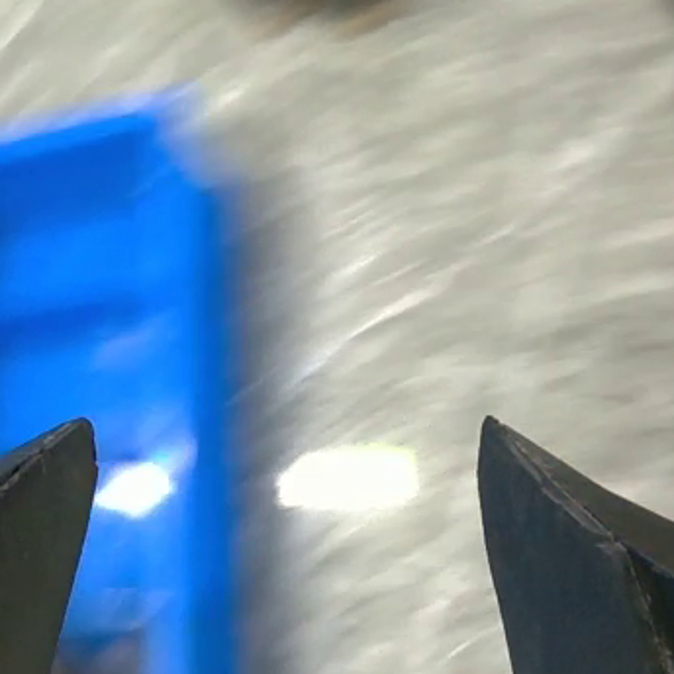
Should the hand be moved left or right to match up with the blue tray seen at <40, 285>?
left
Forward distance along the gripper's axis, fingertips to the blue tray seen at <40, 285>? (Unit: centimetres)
26.3
